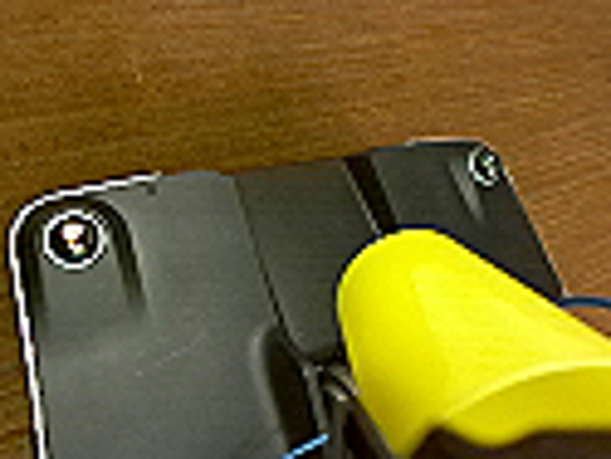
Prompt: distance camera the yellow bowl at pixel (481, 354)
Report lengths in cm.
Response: 12.2 centimeters.

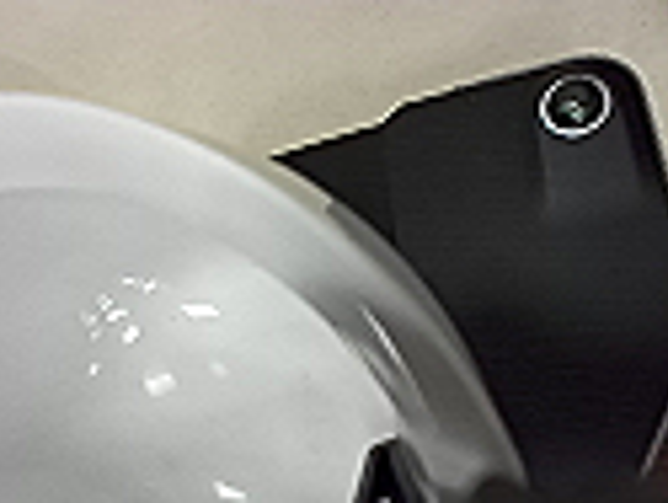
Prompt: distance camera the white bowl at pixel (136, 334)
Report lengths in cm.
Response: 17.6 centimeters.

